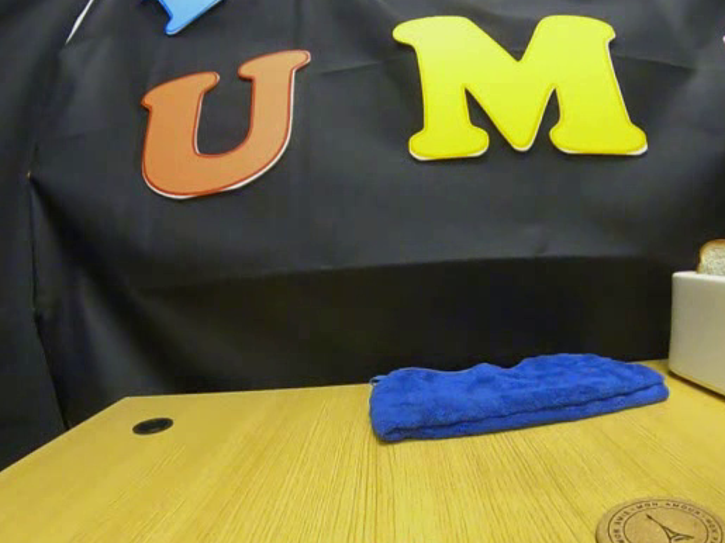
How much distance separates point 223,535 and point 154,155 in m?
0.669

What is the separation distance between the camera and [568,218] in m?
0.568

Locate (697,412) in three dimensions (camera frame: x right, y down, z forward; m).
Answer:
(0.361, 0.148, 0.363)

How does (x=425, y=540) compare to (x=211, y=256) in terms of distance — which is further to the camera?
(x=211, y=256)

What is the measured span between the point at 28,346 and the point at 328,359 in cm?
56.6

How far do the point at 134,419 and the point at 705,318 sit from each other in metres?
0.746

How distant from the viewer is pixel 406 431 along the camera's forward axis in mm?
403

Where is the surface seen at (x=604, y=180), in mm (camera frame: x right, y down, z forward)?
(331, -165, 563)

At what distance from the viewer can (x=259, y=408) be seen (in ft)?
1.768

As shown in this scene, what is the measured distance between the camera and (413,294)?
59.0 cm

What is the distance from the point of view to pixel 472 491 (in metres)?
0.288

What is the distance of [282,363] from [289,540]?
39.6 centimetres

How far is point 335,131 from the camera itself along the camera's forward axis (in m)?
0.637

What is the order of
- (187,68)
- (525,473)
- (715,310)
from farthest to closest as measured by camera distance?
(187,68)
(715,310)
(525,473)

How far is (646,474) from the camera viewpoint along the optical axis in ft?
0.871

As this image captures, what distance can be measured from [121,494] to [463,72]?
0.724 meters

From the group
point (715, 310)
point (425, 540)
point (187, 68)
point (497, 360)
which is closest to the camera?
point (425, 540)

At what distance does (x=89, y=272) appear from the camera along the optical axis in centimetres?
69.3

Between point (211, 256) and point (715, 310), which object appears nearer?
point (715, 310)

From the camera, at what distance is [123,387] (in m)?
0.677

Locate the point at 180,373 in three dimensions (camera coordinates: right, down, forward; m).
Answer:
(-0.291, 0.169, 0.657)

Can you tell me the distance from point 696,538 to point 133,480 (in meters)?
0.458

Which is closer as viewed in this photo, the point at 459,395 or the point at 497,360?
the point at 459,395
